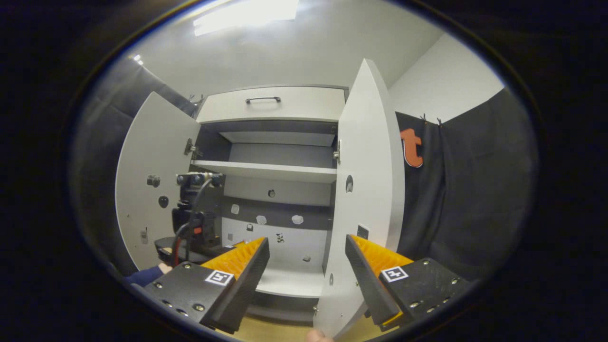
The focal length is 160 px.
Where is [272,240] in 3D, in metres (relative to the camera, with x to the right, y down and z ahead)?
(-0.161, 0.372, 0.677)

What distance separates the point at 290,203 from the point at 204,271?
0.65 metres

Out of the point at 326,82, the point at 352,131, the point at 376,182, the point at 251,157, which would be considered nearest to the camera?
the point at 376,182

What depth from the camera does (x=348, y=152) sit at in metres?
0.28

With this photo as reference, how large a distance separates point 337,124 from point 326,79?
144.5 cm

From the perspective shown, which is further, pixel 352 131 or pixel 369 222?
pixel 352 131

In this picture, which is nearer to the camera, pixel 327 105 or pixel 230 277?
pixel 230 277

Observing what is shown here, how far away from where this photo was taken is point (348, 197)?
0.26m

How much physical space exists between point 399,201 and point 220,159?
661mm

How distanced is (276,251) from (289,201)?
1.022ft

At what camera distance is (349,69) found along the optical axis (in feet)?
3.91

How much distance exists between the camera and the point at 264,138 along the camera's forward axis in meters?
0.59

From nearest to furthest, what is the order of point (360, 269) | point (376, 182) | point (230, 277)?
point (230, 277), point (360, 269), point (376, 182)

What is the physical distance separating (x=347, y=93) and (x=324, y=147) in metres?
0.31

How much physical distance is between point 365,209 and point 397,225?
2.35 inches

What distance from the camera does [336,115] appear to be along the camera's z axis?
15.58 inches

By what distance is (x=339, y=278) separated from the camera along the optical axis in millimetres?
207

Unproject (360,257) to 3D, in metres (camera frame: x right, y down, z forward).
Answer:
(0.043, 0.074, 0.097)

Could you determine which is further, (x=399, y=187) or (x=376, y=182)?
(x=376, y=182)

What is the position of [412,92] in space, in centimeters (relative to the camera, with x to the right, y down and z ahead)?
(104.7, -89.9, 100.7)

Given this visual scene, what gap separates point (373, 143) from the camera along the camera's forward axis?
0.16 meters

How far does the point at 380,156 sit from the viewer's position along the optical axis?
0.14 meters

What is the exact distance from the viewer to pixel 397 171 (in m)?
0.12
